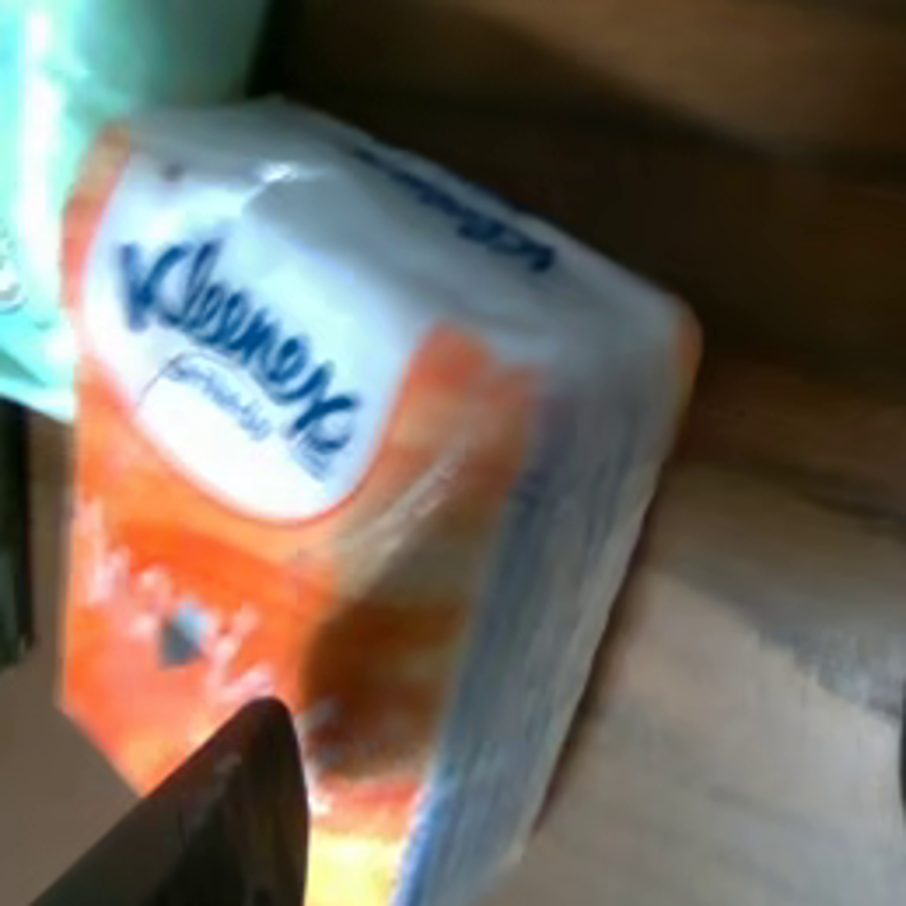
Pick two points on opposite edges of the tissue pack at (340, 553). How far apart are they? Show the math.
True size ≈ 5.2 cm
Opposite edges: (74, 458), (595, 644)
Apparent size = sqrt((595 - 74)^2 + (644 - 458)^2) = 553 px
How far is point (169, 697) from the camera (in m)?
0.108
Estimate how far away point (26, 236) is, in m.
0.108
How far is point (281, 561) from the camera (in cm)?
9.2
